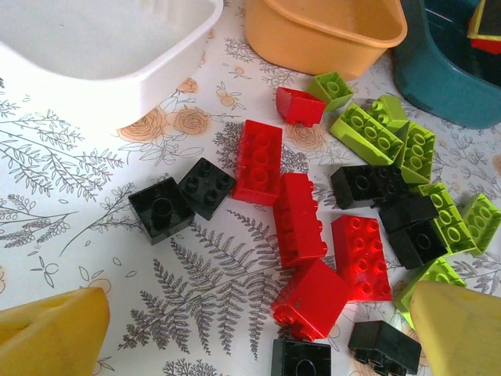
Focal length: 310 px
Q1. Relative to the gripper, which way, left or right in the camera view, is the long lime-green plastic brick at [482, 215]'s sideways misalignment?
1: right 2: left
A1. 1: right

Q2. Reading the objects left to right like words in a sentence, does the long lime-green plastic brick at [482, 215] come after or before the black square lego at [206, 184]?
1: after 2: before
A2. 1: after

